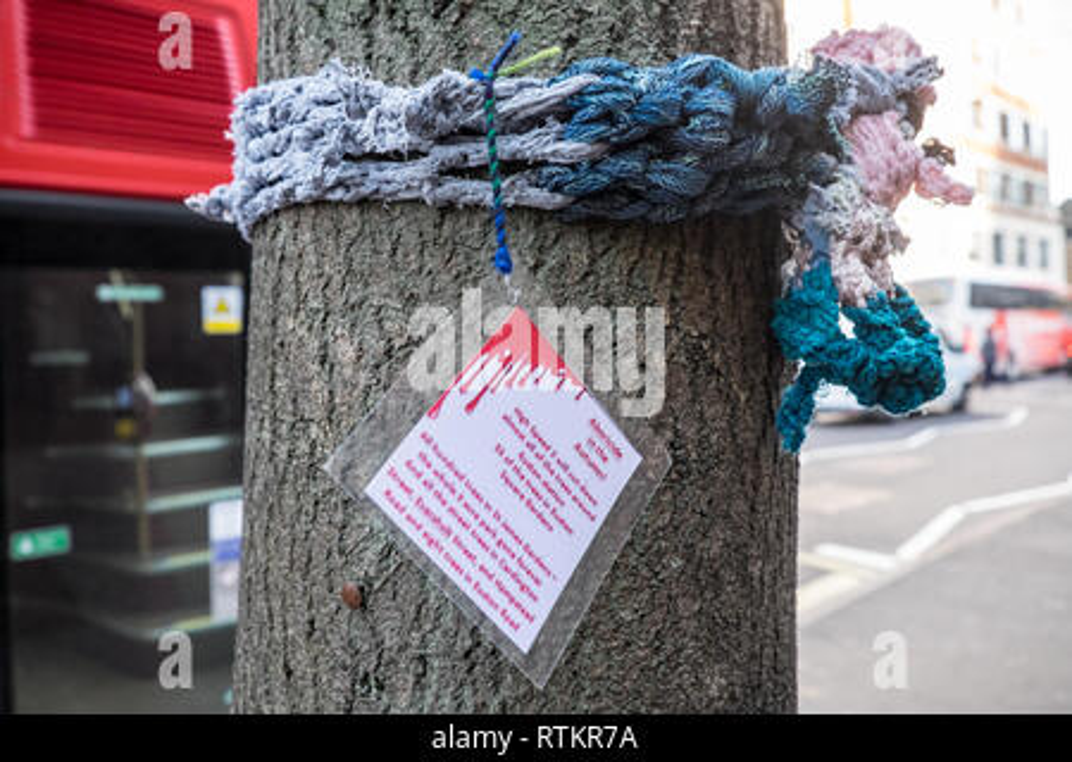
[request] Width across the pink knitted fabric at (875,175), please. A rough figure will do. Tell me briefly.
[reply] The span of the pink knitted fabric at (875,175) from edge to edge is 94 mm.
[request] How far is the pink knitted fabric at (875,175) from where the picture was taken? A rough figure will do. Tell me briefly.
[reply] From the lens, the pink knitted fabric at (875,175) is about 872 mm away.
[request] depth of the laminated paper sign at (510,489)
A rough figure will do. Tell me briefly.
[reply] From the lens, the laminated paper sign at (510,489) is about 821 mm away.
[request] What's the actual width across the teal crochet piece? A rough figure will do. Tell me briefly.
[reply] Measured across, the teal crochet piece comes to 94 mm.
